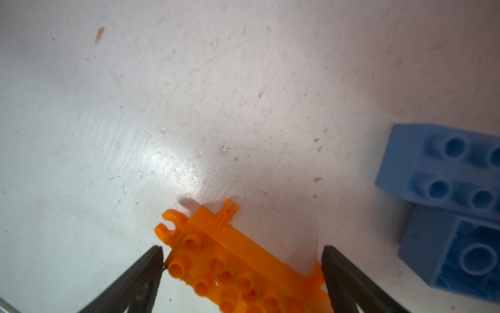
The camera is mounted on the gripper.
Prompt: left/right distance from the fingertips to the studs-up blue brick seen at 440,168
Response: 8.4 centimeters to the right

